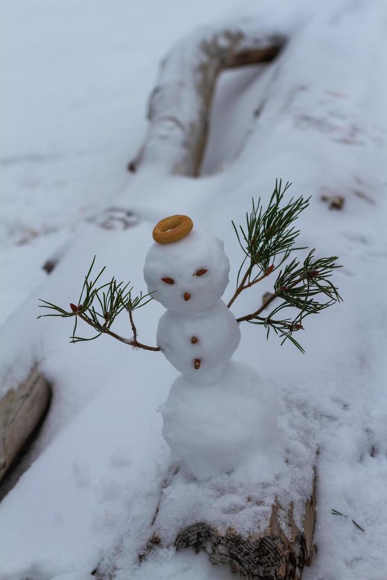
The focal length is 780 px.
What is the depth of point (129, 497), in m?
0.941
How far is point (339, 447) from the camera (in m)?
0.941
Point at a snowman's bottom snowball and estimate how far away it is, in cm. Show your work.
Position in the image: (221, 421)
Endpoints: (166, 441), (276, 399)
Size in the image = √((276 − 166)² + (441 − 399)²) = 118 px
Physical size ≈ 13.0 cm
Distance = focal length × physical size / size in the image = 780 × 13.0 / 118 = 85.9 cm
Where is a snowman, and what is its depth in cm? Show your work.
Position in the image: (202, 357)
Endpoints: (174, 215), (231, 471)
Size in the image = √((231 − 174)² + (471 − 215)²) = 262 px
Physical size ≈ 28.4 cm
Distance = focal length × physical size / size in the image = 780 × 28.4 / 262 = 84.5 cm
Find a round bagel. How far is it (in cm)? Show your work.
Position in the image: (172, 229)
Endpoints: (153, 237), (192, 221)
Size in the image = √((192 − 153)² + (237 − 221)²) = 42 px
Physical size ≈ 4.2 cm
Distance = focal length × physical size / size in the image = 780 × 4.2 / 42 = 78.0 cm
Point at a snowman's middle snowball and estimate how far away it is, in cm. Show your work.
Position in the image: (199, 341)
Endpoints: (157, 344), (239, 340)
Size in the image = √((239 − 157)² + (344 − 340)²) = 82 px
Physical size ≈ 8.8 cm
Distance = focal length × physical size / size in the image = 780 × 8.8 / 82 = 83.7 cm
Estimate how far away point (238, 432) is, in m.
0.852
